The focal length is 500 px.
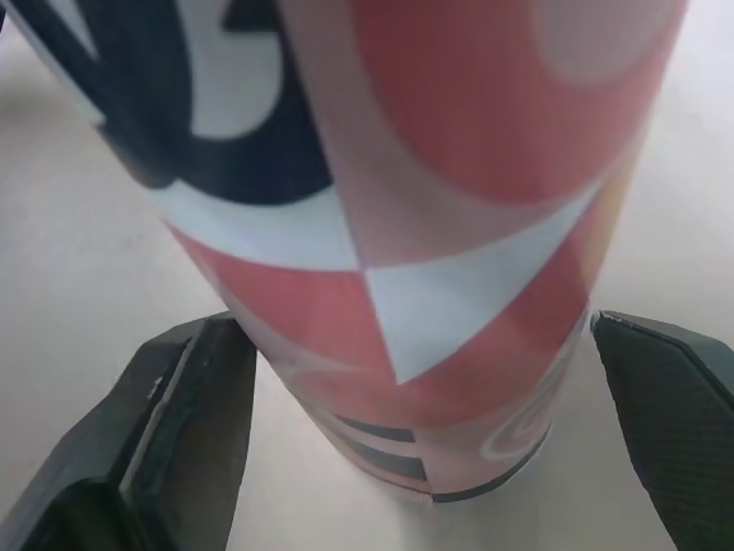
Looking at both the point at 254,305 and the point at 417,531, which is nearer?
the point at 254,305

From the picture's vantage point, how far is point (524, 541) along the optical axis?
0.320 ft

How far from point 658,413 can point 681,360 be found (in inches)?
0.42

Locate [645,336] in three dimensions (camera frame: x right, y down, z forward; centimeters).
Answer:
(4.5, 1.0, 7.9)

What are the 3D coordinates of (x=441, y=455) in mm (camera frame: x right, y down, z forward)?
(13, 31, 84)

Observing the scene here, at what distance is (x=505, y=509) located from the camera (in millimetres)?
102

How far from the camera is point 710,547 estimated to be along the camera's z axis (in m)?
0.065

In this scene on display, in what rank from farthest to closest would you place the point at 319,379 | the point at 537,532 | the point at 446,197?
the point at 537,532, the point at 319,379, the point at 446,197

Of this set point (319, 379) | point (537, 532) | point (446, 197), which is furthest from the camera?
point (537, 532)

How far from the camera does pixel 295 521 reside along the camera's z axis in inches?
4.30

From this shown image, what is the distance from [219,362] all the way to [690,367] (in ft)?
0.218

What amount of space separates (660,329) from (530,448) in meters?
0.038

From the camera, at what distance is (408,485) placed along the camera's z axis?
0.102m

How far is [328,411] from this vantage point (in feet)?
0.254

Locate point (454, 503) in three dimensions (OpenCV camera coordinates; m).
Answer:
(0.019, 0.049, 0.106)

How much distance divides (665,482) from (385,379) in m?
0.049

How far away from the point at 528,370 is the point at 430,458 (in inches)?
1.02

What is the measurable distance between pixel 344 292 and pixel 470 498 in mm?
73

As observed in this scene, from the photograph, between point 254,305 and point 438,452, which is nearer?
point 254,305

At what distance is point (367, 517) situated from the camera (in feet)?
0.353

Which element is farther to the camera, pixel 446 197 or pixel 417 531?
pixel 417 531

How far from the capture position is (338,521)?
10.8cm

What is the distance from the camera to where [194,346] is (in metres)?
0.071
